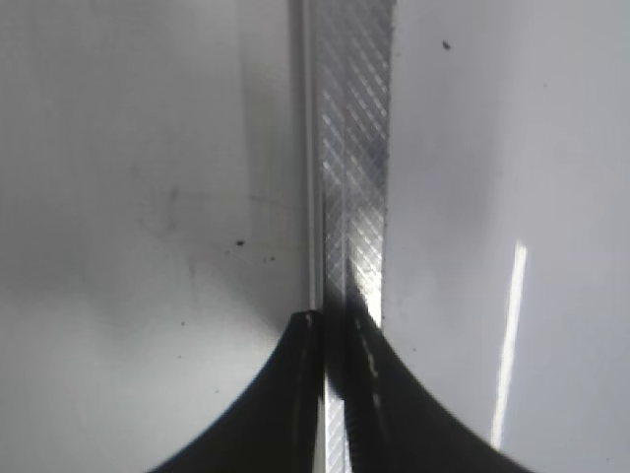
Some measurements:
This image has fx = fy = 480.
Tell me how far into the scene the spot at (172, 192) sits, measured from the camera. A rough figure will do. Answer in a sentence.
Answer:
The spot at (172, 192) appears at a camera distance of 4 inches.
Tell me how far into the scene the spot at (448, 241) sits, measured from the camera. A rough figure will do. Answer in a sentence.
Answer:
The spot at (448, 241) appears at a camera distance of 5 inches.
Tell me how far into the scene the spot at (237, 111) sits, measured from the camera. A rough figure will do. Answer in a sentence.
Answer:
The spot at (237, 111) appears at a camera distance of 4 inches.
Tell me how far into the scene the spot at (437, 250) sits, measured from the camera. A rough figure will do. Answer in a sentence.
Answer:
The spot at (437, 250) appears at a camera distance of 5 inches.
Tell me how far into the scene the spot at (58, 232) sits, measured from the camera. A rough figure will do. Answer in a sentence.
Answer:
The spot at (58, 232) appears at a camera distance of 4 inches.
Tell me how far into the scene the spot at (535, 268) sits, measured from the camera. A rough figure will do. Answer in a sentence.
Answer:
The spot at (535, 268) appears at a camera distance of 5 inches.
